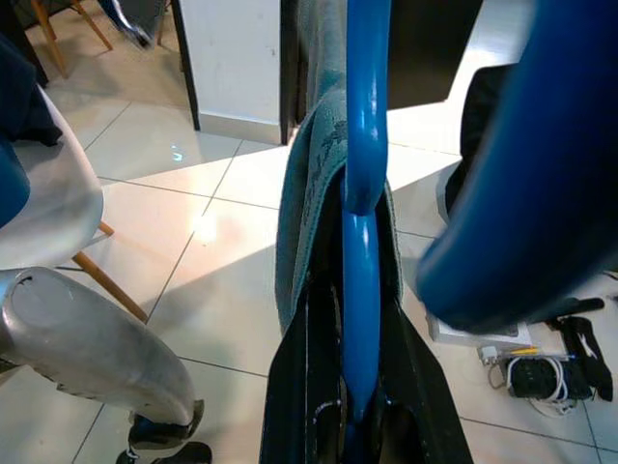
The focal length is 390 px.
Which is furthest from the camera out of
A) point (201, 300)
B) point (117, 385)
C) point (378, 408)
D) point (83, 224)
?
point (201, 300)

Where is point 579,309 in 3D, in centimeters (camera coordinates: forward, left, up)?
(98.5, -68.4, -20.5)

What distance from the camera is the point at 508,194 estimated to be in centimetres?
8.5

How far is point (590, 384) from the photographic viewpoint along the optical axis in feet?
2.89

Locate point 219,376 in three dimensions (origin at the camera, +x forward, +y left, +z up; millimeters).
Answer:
(887, 200, -334)

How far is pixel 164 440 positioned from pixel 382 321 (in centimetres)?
56.5

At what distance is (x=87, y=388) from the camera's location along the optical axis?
39.9 cm

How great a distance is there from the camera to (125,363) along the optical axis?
0.41m

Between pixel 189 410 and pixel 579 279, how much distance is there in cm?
53.7

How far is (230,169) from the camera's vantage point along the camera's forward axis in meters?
1.34

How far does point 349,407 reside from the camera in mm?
67

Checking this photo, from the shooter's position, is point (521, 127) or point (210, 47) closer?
point (521, 127)

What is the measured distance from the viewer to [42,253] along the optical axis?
2.189 feet

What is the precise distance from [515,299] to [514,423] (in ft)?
3.12

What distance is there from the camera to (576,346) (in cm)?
92.5

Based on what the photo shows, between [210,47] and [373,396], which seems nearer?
[373,396]

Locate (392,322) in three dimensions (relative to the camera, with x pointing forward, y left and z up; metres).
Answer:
(0.082, -0.018, -0.020)

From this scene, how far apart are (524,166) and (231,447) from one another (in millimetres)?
882

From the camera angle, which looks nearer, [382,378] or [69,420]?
[382,378]

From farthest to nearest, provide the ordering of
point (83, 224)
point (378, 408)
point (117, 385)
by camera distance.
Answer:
point (83, 224) → point (117, 385) → point (378, 408)

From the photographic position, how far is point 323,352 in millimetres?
73

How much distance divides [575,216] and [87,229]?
0.80 meters
